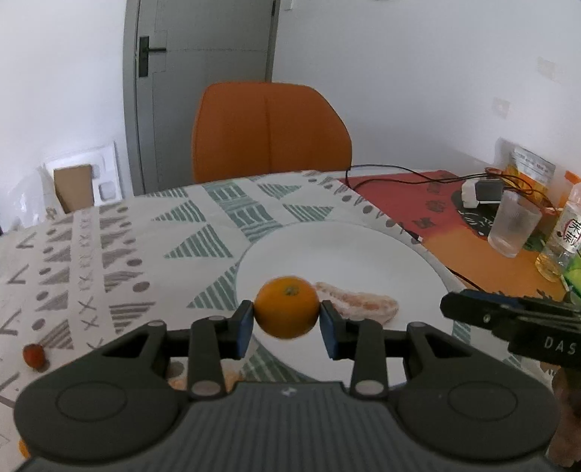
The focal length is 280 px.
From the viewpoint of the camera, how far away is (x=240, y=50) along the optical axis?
1319 mm

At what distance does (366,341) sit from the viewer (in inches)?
3.30

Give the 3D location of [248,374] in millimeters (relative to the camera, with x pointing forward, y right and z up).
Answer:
(194, -32, -106)

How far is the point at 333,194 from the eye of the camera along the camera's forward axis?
1.486ft

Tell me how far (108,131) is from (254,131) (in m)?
1.049

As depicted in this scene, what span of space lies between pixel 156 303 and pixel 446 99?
0.903 metres

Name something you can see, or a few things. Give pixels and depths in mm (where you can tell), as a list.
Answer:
- orange chair (268, 128): 729 mm
- black cable (403, 170)
- peeled citrus segment (362, 305): 236 mm
- small red fruit (32, 356)
- white plate (347, 248): 307 mm
- glass (514, 224)

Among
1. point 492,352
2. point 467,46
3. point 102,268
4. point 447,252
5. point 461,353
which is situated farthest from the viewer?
point 467,46

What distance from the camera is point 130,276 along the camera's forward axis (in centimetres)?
25.3

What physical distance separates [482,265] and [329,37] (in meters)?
1.171

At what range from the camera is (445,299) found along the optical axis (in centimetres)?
17.0

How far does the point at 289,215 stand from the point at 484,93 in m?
0.696

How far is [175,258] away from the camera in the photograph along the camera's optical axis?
0.287 m

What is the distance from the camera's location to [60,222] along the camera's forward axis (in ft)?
1.045

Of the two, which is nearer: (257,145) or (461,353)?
(461,353)

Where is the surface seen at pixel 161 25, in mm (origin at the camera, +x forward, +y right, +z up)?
(1012, -663, 1090)

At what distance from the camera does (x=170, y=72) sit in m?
1.199

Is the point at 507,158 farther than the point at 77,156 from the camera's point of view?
No
